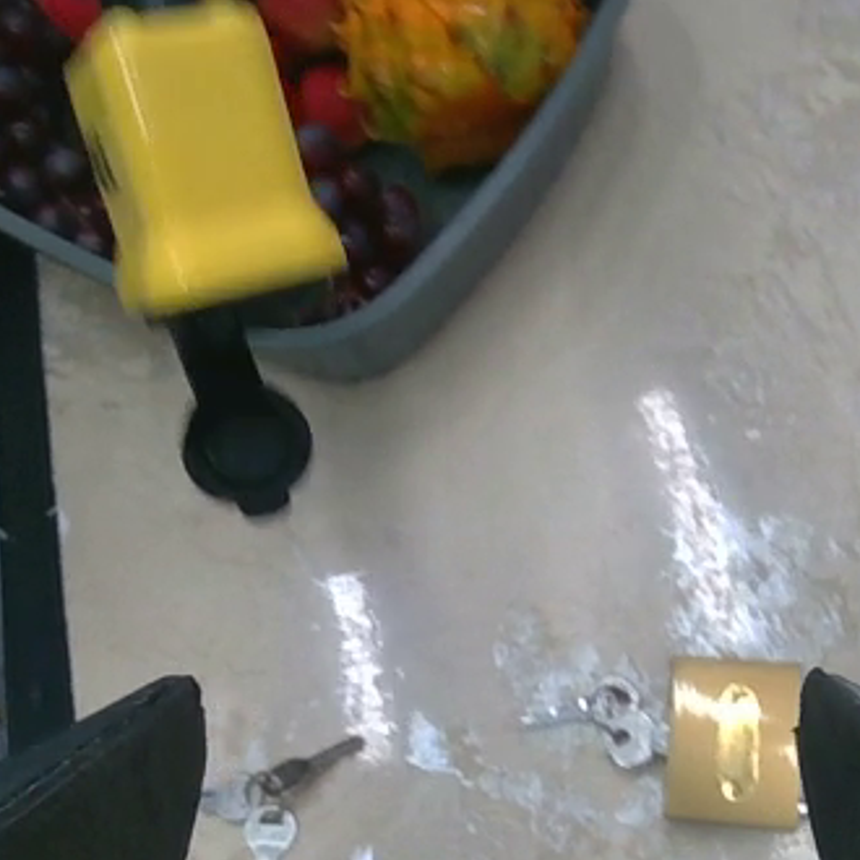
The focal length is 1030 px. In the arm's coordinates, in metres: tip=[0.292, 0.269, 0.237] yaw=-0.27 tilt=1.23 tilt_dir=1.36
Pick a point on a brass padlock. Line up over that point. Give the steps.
Brass padlock: at (736, 744)
Spot straight below the gripper: (612, 843)
Error right in the image ≈ 0.044 m
Error up in the image ≈ 0.031 m
Image right, in the arm's axes = (cos(yaw), sin(yaw)) = (cos(-0.27), sin(-0.27)) = (0.964, -0.267)
Image up, in the arm's axes = (-sin(yaw), cos(yaw)) = (0.267, 0.964)
Move = error right · image right + error up · image up = 0.044 · (0.964, -0.267) + 0.031 · (0.267, 0.964) = (0.051, 0.018) m
Goal = tip + move = (0.292, 0.269) + (0.051, 0.018) = (0.343, 0.287) m
Length of the move = √(0.051² + 0.018²) = 0.054 m
Already lined up (within 0.02 m)? 0.054 ≥ 0.02, so no
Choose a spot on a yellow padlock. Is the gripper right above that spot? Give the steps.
Yellow padlock: at (204, 152)
Spot straight below the gripper: (612, 843)
Error right in the image ≈ -0.030 m
Error up in the image ≈ 0.060 m
Image right, in the arm's axes = (cos(yaw), sin(yaw)) = (cos(-0.27), sin(-0.27)) = (0.964, -0.267)
Image up, in the arm's axes = (-sin(yaw), cos(yaw)) = (0.267, 0.964)
Move = error right · image right + error up · image up = -0.030 · (0.964, -0.267) + 0.060 · (0.267, 0.964) = (-0.013, 0.066) m
Goal = tip + move = (0.292, 0.269) + (-0.013, 0.066) = (0.279, 0.335) m
Length of the move = √((-0.013)² + 0.066²) = 0.067 m
Lined up (within 0.02 m)? 0.067 ≥ 0.02, so no
